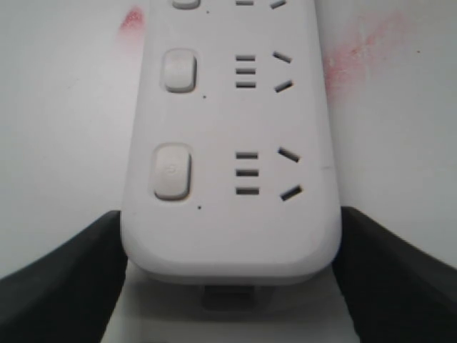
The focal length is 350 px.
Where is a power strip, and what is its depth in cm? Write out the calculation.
Location: (230, 196)
Edge pixels: (131, 142), (330, 142)
Size in the image = 330 − 131 = 199 px
True size ≈ 6.4 cm
Distance = focal length × true size / size in the image = 350 × 6.4 / 199 = 11.3 cm
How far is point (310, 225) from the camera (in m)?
0.101
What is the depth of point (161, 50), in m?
0.128
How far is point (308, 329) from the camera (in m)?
0.122
